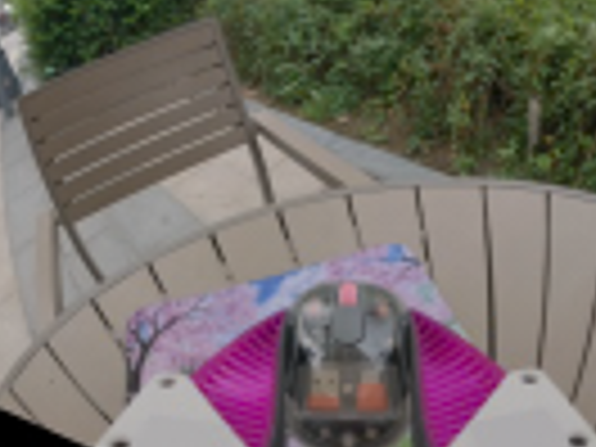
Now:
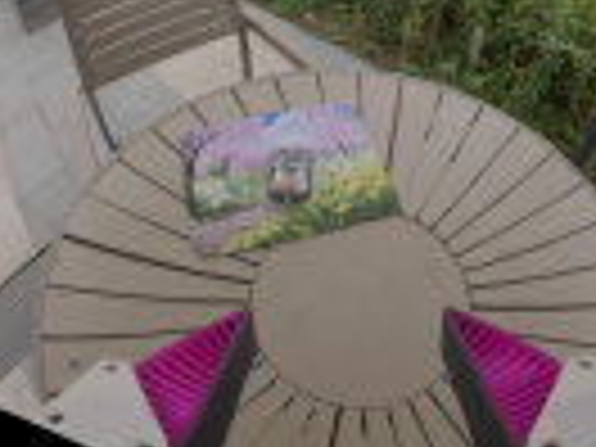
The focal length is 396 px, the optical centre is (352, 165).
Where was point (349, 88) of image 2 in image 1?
[406, 213]
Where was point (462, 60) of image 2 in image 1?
[521, 141]
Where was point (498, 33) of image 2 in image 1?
[557, 100]
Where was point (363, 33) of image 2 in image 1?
[404, 129]
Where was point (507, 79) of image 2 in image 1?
[575, 152]
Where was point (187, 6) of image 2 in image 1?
[178, 113]
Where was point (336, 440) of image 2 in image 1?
out of view
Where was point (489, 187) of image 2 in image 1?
out of view
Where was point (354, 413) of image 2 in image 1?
out of view
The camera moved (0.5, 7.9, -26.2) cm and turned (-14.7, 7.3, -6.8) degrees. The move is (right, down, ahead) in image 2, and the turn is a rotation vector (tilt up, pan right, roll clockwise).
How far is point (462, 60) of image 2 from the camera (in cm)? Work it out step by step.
In image 1: (521, 141)
Lens distortion: too large to triangulate
Depth by eye: about 184.7 cm
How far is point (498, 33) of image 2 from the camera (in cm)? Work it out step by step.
In image 1: (557, 100)
Lens distortion: too large to triangulate
Depth by eye: about 165.9 cm
